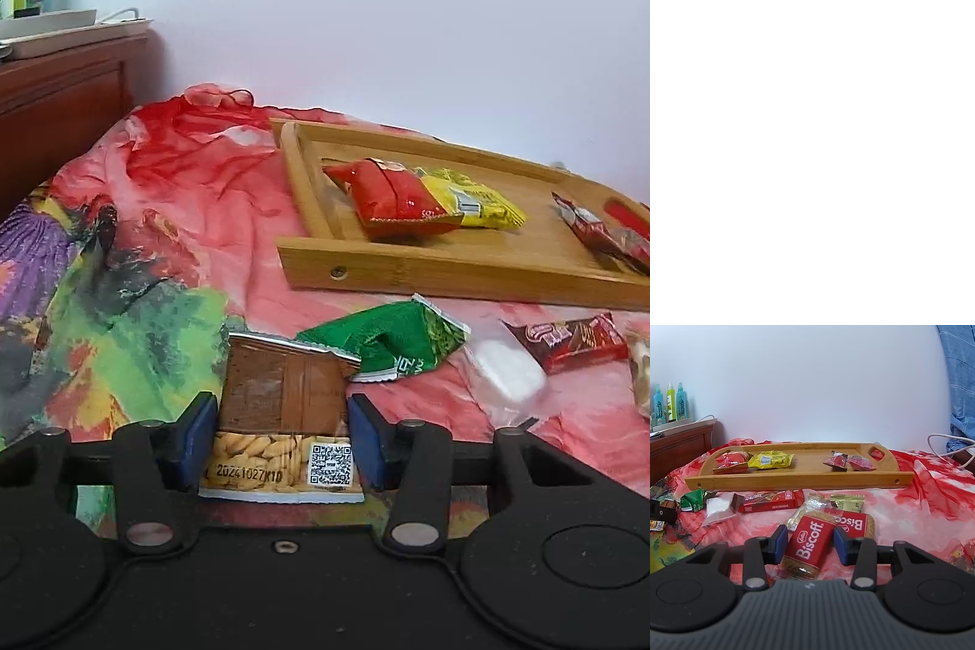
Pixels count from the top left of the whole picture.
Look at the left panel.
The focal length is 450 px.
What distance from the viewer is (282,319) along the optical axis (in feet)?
0.693

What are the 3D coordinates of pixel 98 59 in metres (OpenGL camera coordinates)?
(-0.241, 0.287, -0.384)

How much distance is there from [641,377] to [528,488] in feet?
0.634

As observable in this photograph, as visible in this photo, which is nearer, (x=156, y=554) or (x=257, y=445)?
(x=156, y=554)

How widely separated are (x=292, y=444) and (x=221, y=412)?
25 mm

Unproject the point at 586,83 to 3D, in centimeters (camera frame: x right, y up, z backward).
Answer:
(41.7, 36.1, -54.4)

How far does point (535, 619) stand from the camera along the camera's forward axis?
0.043m

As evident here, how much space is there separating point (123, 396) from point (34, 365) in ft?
0.152

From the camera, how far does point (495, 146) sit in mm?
625

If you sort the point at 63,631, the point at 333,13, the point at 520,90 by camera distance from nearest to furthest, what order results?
the point at 63,631
the point at 333,13
the point at 520,90

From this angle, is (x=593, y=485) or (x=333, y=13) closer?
(x=593, y=485)

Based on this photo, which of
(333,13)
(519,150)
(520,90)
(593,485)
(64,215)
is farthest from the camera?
(519,150)

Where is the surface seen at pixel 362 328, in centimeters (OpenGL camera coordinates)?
(1.5, -0.1, -18.6)

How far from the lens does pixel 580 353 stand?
20.9 cm

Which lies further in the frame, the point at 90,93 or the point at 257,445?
the point at 90,93

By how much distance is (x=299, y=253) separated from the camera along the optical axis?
0.213 meters

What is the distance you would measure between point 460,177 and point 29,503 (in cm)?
34.6

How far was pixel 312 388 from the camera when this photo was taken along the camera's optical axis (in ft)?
0.487

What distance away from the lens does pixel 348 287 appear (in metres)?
0.230

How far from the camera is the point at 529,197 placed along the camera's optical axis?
397mm

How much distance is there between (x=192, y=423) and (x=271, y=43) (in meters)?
0.605

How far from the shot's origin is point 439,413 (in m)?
0.182

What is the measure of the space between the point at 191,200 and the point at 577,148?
0.631 metres
